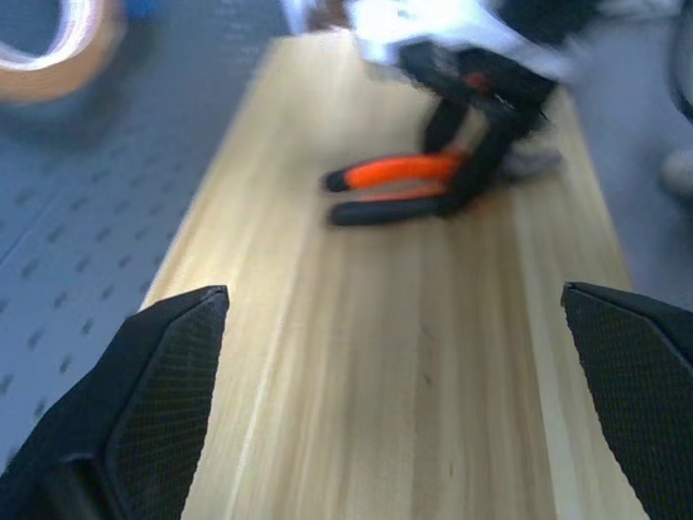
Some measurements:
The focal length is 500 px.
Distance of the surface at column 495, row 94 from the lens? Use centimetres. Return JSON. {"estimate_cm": 26.3}
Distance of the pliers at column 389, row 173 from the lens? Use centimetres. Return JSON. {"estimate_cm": 35.6}
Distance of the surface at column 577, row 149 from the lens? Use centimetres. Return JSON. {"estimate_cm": 34.8}
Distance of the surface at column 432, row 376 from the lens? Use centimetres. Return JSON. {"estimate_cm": 24.8}
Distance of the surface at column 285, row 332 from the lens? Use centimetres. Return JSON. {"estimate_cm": 28.5}
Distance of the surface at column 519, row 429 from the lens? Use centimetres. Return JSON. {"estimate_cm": 22.2}
